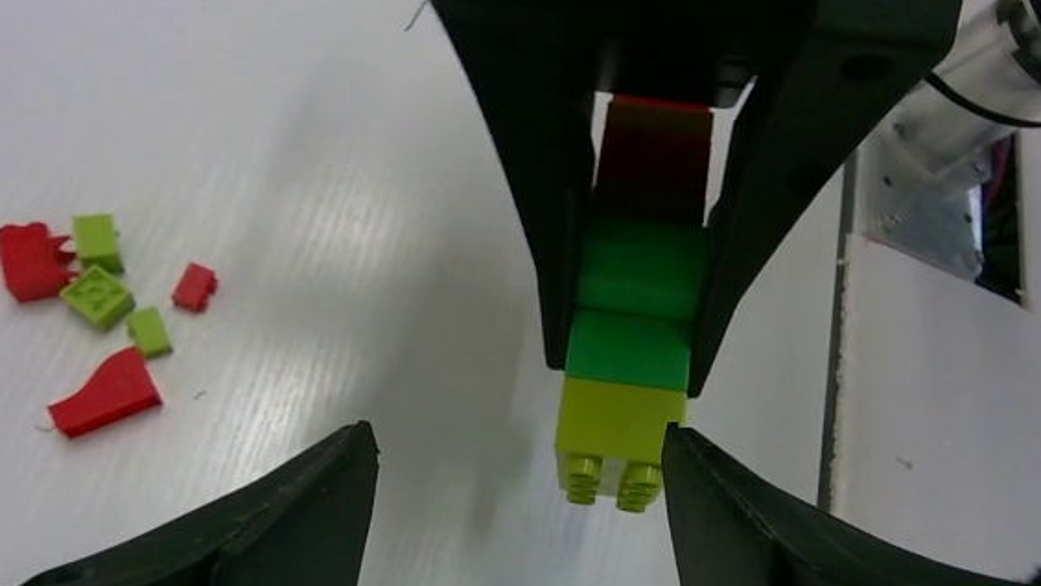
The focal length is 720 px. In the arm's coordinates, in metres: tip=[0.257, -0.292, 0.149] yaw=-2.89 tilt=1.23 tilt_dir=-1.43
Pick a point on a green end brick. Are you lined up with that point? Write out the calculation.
Green end brick: at (96, 246)
Where the gripper would land if it went straight down: (421, 525)
Offset right in the picture ≈ -0.122 m
Offset up in the picture ≈ 0.090 m
Picture right, in the arm's axes = (cos(yaw), sin(yaw)) = (cos(-2.89), sin(-2.89)) = (-0.969, -0.249)
Picture up, in the arm's axes = (-sin(yaw), cos(yaw)) = (0.249, -0.969)
Move = offset right * picture right + offset up * picture up = -0.122 * (-0.969, -0.249) + 0.090 * (0.249, -0.969) = (0.141, -0.057) m
Goal = tip + move = (0.257, -0.292) + (0.141, -0.057) = (0.398, -0.349) m
Length of the move = sqrt(0.141^2 + (-0.057)^2) = 0.152 m
Lined up (within 0.02 m)? 0.152 >= 0.02, so no
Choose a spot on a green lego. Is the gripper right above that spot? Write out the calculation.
Green lego: at (96, 295)
Where the gripper would land if it went straight down: (421, 525)
Offset right in the picture ≈ -0.121 m
Offset up in the picture ≈ 0.075 m
Picture right, in the arm's axes = (cos(yaw), sin(yaw)) = (cos(-2.89), sin(-2.89)) = (-0.969, -0.249)
Picture up, in the arm's axes = (-sin(yaw), cos(yaw)) = (0.249, -0.969)
Move = offset right * picture right + offset up * picture up = -0.121 * (-0.969, -0.249) + 0.075 * (0.249, -0.969) = (0.136, -0.043) m
Goal = tip + move = (0.257, -0.292) + (0.136, -0.043) = (0.393, -0.335) m
Length of the move = sqrt(0.136^2 + (-0.043)^2) = 0.143 m
Lined up (within 0.02 m)? 0.143 >= 0.02, so no
